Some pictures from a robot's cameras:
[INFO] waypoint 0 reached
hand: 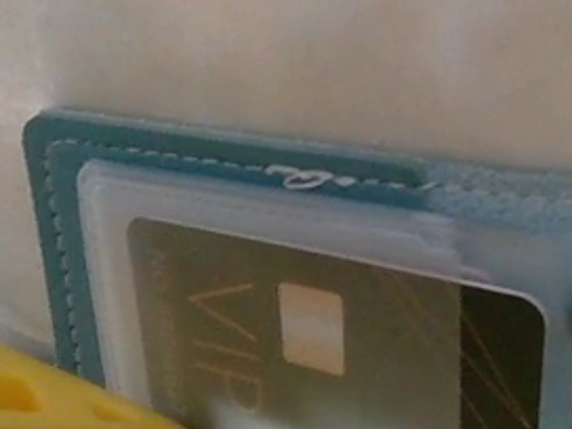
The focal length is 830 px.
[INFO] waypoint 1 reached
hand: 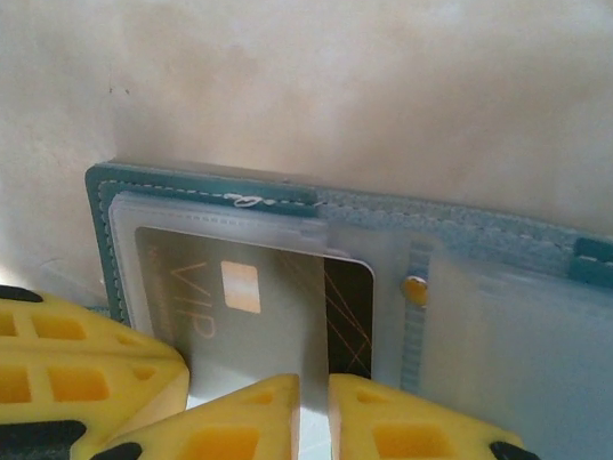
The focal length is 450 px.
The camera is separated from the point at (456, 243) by 7.3 centimetres.
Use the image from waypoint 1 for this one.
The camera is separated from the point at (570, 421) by 7.4 centimetres.
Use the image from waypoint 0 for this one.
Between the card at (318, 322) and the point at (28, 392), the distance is 4.0 centimetres.
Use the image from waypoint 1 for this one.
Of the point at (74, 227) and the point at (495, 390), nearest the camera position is the point at (495, 390).
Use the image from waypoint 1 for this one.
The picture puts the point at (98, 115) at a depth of 10.0 centimetres.
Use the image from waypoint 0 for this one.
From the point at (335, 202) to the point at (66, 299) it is 5.2 centimetres.
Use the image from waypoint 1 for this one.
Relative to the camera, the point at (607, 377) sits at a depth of 6.9 centimetres.
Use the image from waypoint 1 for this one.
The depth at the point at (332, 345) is 8.8 centimetres.
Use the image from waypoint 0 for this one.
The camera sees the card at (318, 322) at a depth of 10.3 centimetres.
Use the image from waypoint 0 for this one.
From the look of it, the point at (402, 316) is 9.6 centimetres from the camera.
